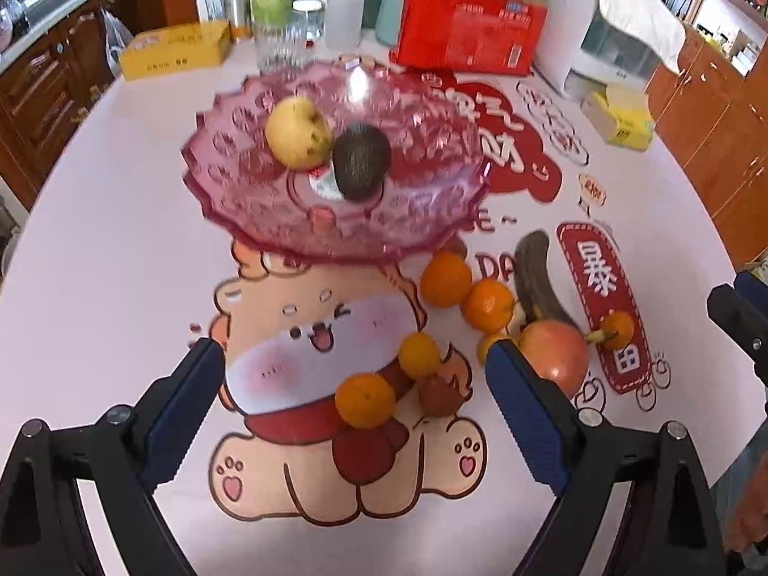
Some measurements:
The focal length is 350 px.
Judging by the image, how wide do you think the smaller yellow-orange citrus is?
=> The smaller yellow-orange citrus is roughly 0.031 m across.
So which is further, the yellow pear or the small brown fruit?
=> Of the yellow pear and the small brown fruit, the one with the larger depth is the yellow pear.
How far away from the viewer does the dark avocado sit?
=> From where the picture was taken, the dark avocado is about 0.308 m away.
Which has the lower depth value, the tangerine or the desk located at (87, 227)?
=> Between the tangerine and the desk, the lens is nearest to the tangerine.
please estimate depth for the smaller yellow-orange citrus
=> The distance from the camera to the smaller yellow-orange citrus is 0.239 m.
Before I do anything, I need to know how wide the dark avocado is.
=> The span of the dark avocado from edge to edge is 0.054 m.
